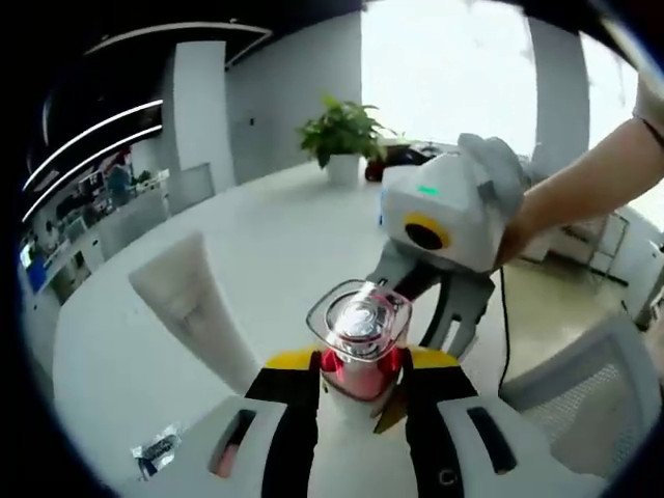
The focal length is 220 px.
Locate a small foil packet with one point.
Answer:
(158, 451)

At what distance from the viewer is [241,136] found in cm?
257.0

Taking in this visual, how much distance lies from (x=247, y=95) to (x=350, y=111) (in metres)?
2.665

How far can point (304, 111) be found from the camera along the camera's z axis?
214.6cm

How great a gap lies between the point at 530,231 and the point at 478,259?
85 millimetres

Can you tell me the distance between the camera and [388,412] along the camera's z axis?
117 millimetres

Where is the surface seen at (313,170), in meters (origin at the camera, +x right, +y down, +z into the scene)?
(-0.222, -0.466, 1.134)

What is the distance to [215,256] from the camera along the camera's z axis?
43.6cm

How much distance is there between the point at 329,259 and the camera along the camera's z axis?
412 millimetres

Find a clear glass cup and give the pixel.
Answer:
[358,330]

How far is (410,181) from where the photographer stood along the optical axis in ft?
0.359

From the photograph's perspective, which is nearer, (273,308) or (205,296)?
(205,296)

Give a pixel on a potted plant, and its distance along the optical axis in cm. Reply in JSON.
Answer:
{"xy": [342, 135], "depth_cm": 70.4}

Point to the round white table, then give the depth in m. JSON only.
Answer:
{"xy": [280, 239], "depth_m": 0.489}

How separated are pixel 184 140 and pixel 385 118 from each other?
2.182m

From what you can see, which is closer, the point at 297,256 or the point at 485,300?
the point at 485,300

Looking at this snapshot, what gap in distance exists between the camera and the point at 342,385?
0.308 ft

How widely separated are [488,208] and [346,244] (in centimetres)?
37.1

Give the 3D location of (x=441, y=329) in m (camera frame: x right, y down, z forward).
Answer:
(0.057, 0.049, 0.131)

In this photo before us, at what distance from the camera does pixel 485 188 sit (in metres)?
0.092

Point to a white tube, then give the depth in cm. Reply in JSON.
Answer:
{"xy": [192, 306], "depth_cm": 11.2}

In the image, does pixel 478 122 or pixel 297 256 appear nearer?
pixel 297 256

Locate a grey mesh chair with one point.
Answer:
(581, 394)
